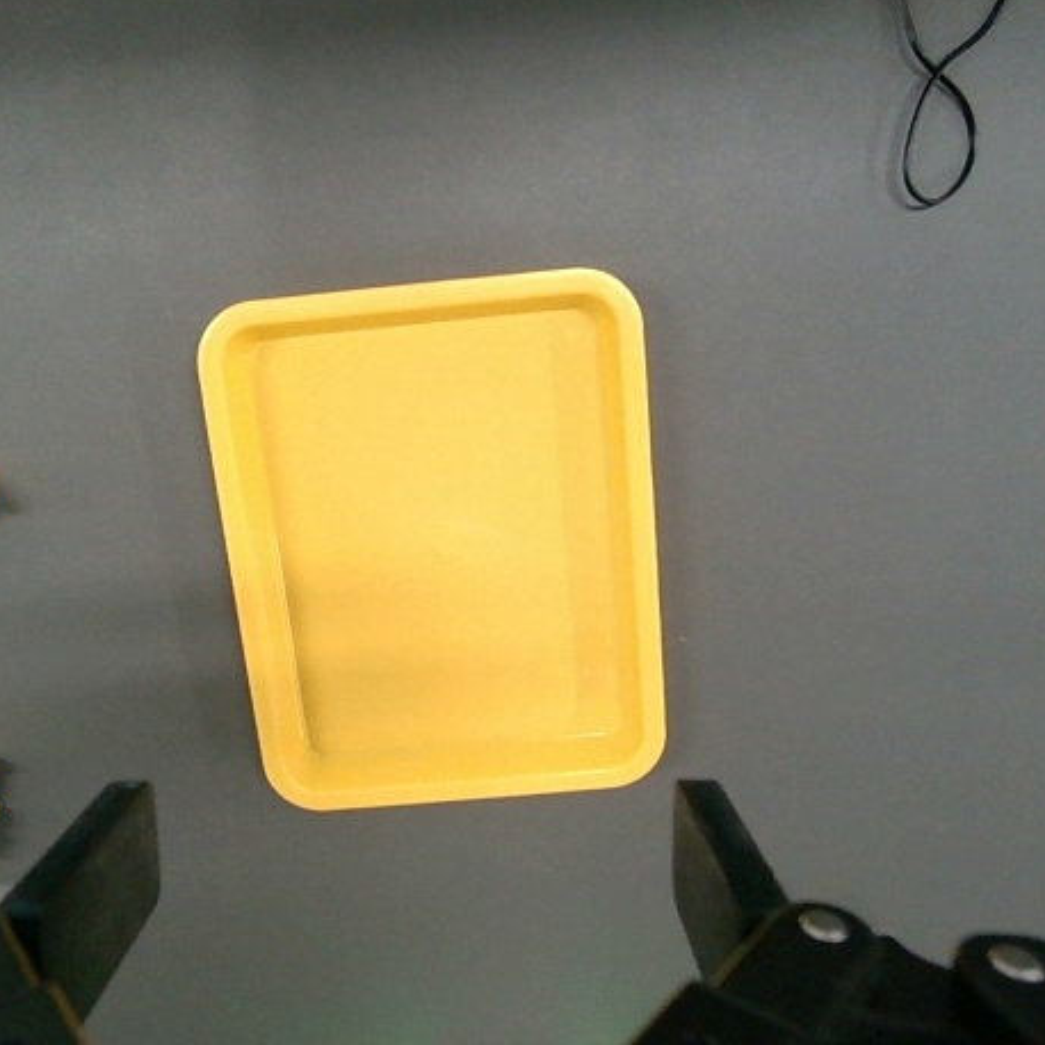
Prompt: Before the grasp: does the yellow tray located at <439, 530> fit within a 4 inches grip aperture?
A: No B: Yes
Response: A

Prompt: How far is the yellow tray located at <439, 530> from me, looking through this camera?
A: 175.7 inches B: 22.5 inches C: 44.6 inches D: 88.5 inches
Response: B

